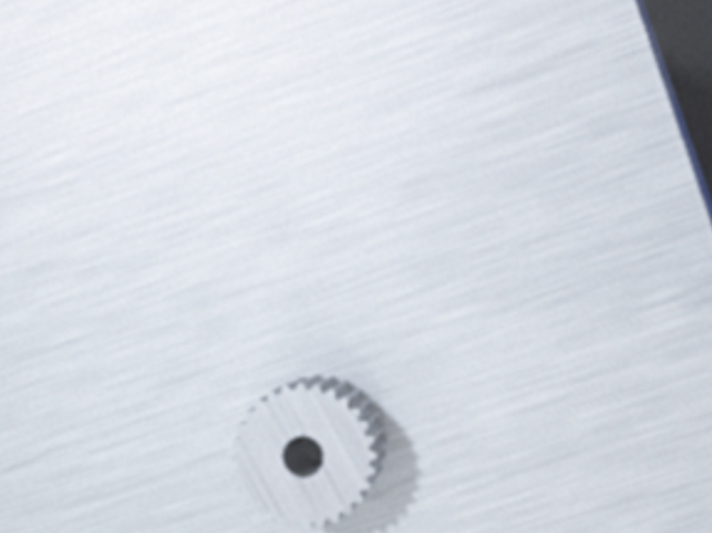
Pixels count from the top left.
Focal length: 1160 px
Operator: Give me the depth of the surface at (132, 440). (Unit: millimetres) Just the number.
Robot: 261
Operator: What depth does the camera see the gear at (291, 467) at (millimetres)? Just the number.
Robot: 239
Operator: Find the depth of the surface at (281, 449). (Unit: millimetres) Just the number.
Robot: 235
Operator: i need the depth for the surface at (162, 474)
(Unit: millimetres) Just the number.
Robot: 261
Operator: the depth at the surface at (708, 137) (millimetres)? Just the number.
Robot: 1065
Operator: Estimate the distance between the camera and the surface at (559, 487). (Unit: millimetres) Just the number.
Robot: 249
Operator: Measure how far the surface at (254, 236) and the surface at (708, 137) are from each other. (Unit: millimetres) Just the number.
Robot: 884
